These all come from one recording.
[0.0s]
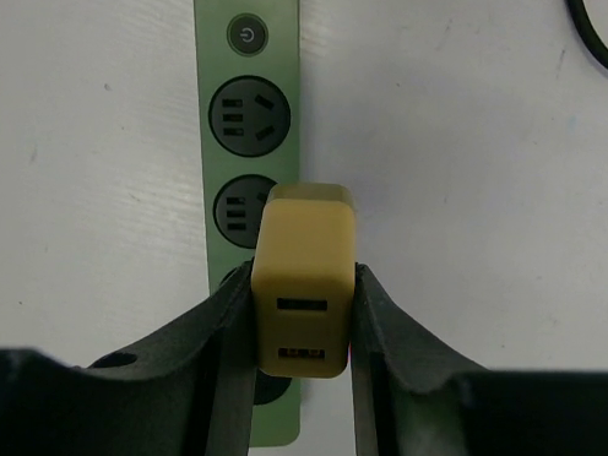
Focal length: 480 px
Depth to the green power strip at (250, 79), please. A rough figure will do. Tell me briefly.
Estimated at 211 mm.
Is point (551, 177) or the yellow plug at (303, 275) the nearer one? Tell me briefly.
It looks like the yellow plug at (303, 275) is nearer.
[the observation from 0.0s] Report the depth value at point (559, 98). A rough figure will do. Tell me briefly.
248 mm or so.
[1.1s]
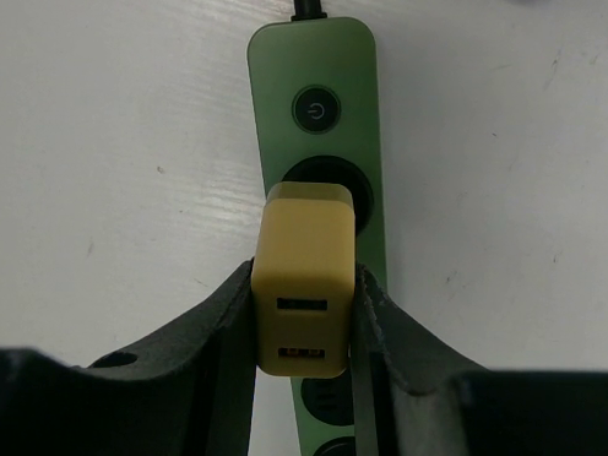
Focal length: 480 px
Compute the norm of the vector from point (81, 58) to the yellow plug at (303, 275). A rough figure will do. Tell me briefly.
Roughly 142 mm in a straight line.
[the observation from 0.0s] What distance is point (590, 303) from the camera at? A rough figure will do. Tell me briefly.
The camera is 287 mm from point (590, 303).
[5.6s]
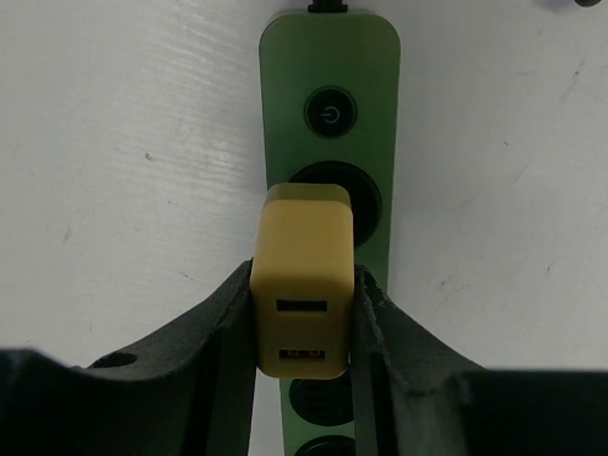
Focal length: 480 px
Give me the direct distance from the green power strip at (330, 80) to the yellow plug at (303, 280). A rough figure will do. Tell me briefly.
I get 69 mm.
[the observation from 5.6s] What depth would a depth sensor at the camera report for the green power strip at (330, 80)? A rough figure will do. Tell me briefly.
Roughly 153 mm.
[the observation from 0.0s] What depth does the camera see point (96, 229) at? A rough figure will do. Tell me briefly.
The camera is 260 mm from point (96, 229).
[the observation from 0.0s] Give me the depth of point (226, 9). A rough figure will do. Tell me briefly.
Close to 203 mm.
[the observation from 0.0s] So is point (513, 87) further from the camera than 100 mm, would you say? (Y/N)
Y
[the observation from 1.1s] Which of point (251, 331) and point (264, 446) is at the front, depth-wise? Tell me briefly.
It's point (251, 331).
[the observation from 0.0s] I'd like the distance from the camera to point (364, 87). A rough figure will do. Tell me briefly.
243 mm, roughly.
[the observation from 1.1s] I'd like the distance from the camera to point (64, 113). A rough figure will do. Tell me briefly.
Somewhere near 205 mm.
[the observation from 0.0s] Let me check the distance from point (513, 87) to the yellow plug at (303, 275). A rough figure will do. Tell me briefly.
approx 187 mm
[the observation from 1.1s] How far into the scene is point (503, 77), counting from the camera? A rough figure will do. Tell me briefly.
Looks like 192 mm.
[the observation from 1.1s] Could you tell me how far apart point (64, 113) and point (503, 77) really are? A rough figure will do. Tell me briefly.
The distance is about 184 mm.
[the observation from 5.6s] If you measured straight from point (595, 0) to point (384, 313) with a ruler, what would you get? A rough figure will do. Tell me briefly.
I get 123 mm.
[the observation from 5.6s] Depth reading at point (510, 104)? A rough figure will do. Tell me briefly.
185 mm, roughly.
